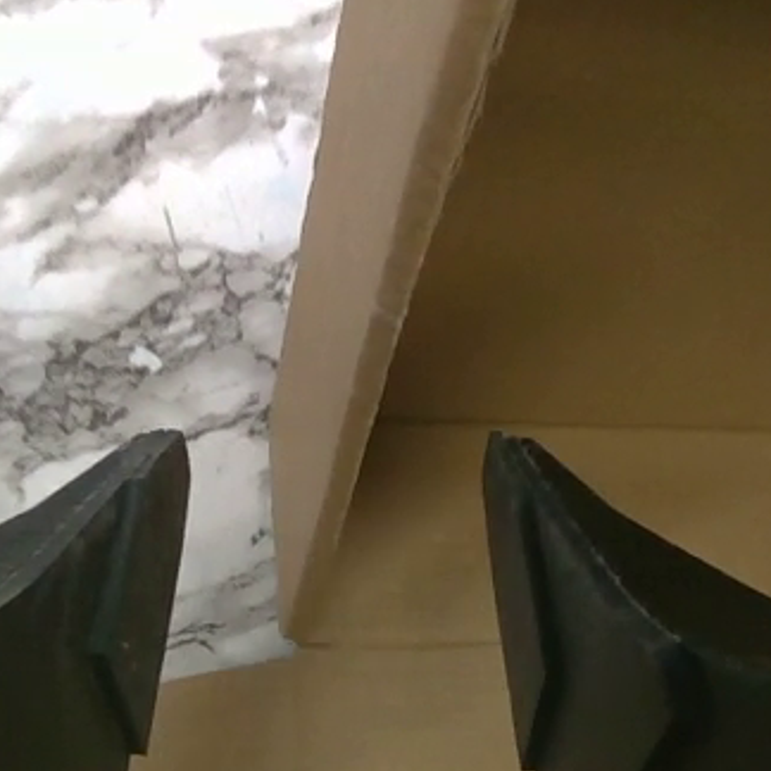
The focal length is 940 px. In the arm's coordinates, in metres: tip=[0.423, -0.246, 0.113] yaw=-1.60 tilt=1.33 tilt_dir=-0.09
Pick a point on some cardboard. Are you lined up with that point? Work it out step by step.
Cardboard: at (726, 160)
Spot straight below the gripper: (311, 497)
Offset right in the image ≈ 0.070 m
Offset up in the image ≈ 0.057 m
Image right, in the arm's axes = (cos(yaw), sin(yaw)) = (cos(-1.60), sin(-1.60)) = (-0.029, -1.000)
Image up, in the arm's axes = (-sin(yaw), cos(yaw)) = (1.000, -0.029)
Move = offset right × image right + offset up × image up = 0.070 × (-0.029, -1.000) + 0.057 × (1.000, -0.029) = (0.055, -0.072) m
Target = tip + move = (0.423, -0.246) + (0.055, -0.072) = (0.478, -0.318) m
Distance to move = √(0.055² + (-0.072)²) = 0.091 m
Lined up (within 0.02 m)? 0.091 ≥ 0.02, so no
